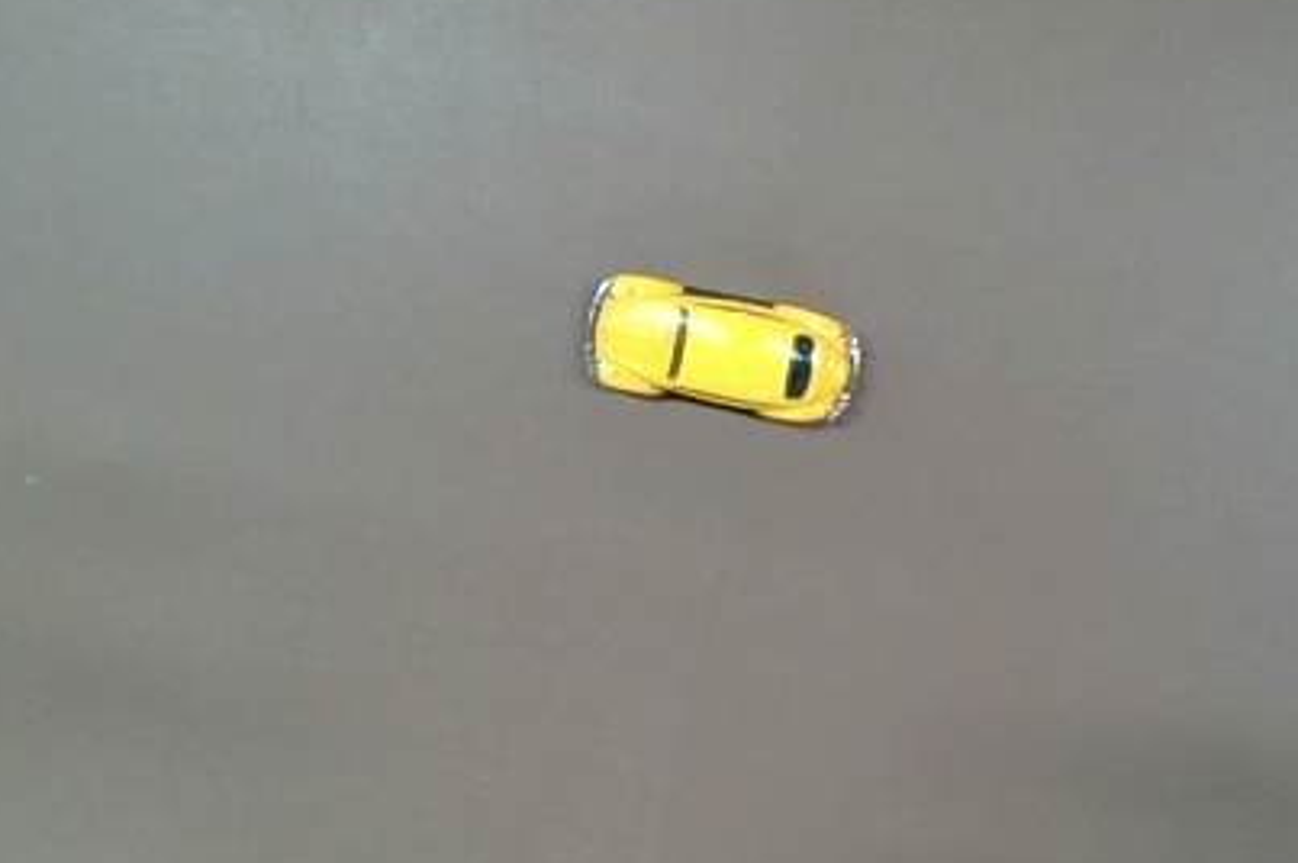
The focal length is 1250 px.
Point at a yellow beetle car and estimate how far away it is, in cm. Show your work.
Location: (764, 359)
Opposite edges: (590, 325), (856, 378)
Size in the image = √((856 - 590)² + (378 - 325)²) = 271 px
Actual size ≈ 11.1 cm
Depth = focal length × actual size / size in the image = 1250 × 11.1 / 271 = 51.2 cm
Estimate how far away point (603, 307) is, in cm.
51.5
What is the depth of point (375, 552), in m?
0.557
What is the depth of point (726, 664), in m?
0.555
